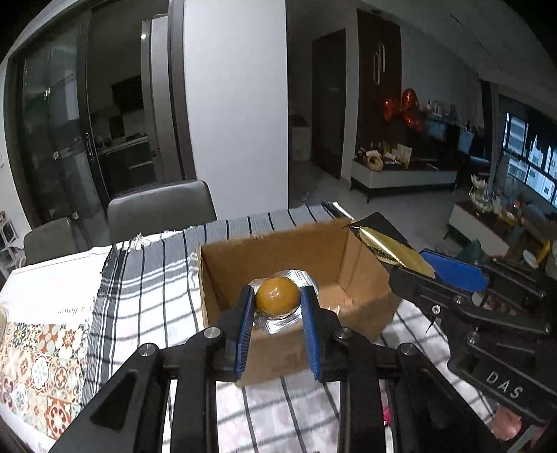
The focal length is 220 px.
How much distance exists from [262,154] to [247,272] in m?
1.144

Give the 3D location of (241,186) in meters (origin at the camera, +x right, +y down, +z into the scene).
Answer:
(-0.240, -0.265, 1.408)

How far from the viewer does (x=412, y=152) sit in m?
2.442

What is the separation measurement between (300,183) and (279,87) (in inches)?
66.32

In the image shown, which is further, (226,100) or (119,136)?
(119,136)

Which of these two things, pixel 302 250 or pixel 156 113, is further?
pixel 156 113

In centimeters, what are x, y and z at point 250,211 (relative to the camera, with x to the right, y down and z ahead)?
(-19.9, -10.8, 152.4)

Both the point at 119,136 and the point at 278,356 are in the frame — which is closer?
the point at 278,356

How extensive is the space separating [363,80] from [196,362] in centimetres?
265.3

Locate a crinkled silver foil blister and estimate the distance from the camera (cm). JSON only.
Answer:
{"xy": [279, 300], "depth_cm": 11.3}

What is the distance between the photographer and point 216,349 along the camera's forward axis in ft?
0.231

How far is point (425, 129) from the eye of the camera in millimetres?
2297

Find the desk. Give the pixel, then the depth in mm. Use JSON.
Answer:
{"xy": [145, 280], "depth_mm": 420}

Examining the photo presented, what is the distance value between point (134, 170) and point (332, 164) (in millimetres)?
2965

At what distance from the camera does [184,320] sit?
0.342 metres

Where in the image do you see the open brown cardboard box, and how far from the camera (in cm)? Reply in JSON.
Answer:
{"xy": [351, 244], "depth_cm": 34.1}

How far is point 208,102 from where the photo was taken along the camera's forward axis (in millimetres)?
1057

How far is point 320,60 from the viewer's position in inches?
97.96

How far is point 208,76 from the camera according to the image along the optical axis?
0.973 m

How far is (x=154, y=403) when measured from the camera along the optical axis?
42 mm
